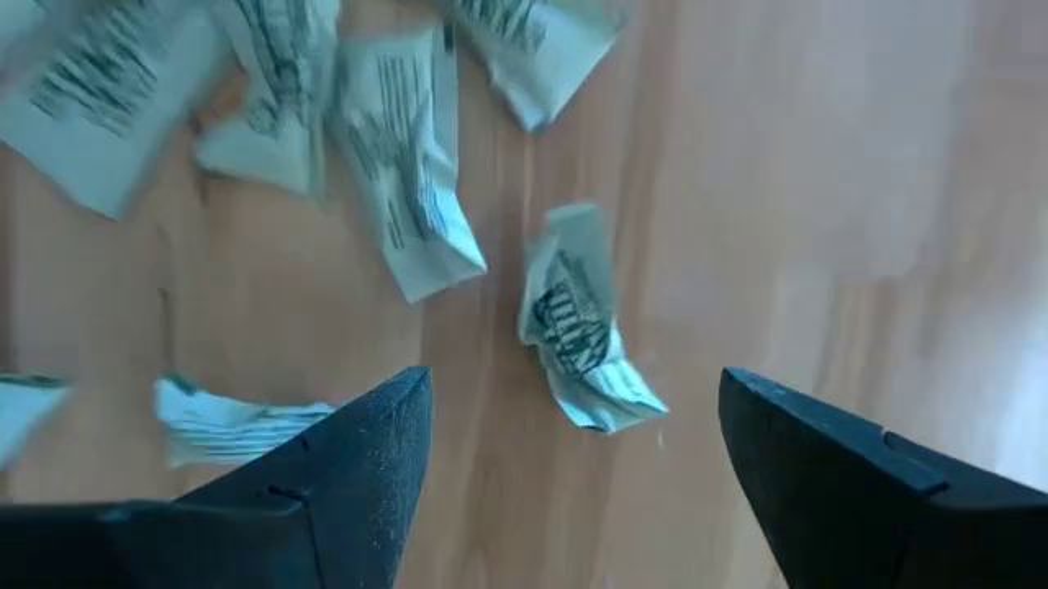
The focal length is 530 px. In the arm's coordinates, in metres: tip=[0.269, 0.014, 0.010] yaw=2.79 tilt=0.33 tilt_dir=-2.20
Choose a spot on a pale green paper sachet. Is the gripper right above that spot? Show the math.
Pale green paper sachet: pixel (565, 324)
Where the gripper would land: (571, 371)
Error right in the picture ≈ -0.001 m
Error up in the picture ≈ 0.011 m
Picture right, in the arm's axes = (cos(yaw), sin(yaw)) = (cos(2.79), sin(2.79)) = (-0.939, 0.344)
Picture up, in the arm's axes = (-sin(yaw), cos(yaw)) = (-0.344, -0.939)
Move = error right * picture right + error up * picture up = -0.001 * (-0.939, 0.344) + 0.011 * (-0.344, -0.939) = (-0.003, -0.011) m
Goal = tip + move = (0.269, 0.014) + (-0.003, -0.011) = (0.266, 0.003) m
Distance to move = sqrt((-0.003)^2 + (-0.011)^2) = 0.011 m
Lined up (within 0.02 m)? 0.011 < 0.02, so yes
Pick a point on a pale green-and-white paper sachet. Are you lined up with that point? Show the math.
Pale green-and-white paper sachet: pixel (264, 148)
Where the gripper would land: (571, 371)
Error right in the picture ≈ -0.066 m
Error up in the picture ≈ 0.050 m
Picture right, in the arm's axes = (cos(yaw), sin(yaw)) = (cos(2.79), sin(2.79)) = (-0.939, 0.344)
Picture up, in the arm's axes = (-sin(yaw), cos(yaw)) = (-0.344, -0.939)
Move = error right * picture right + error up * picture up = -0.066 * (-0.939, 0.344) + 0.050 * (-0.344, -0.939) = (0.045, -0.070) m
Goal = tip + move = (0.269, 0.014) + (0.045, -0.070) = (0.314, -0.056) m
Distance to move = sqrt(0.045^2 + (-0.070)^2) = 0.083 m
Lined up (within 0.02 m)? 0.083 >= 0.02, so no
